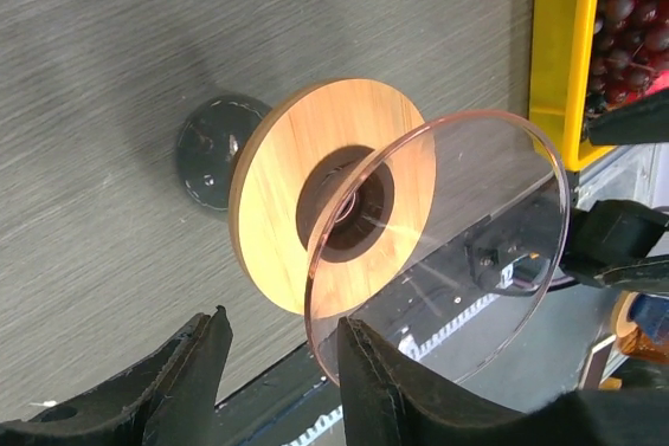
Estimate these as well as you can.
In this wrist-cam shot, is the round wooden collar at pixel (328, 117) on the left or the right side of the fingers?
Right
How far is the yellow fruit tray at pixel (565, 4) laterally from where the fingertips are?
Right by 25.1 cm
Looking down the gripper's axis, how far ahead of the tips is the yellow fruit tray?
36.0 cm
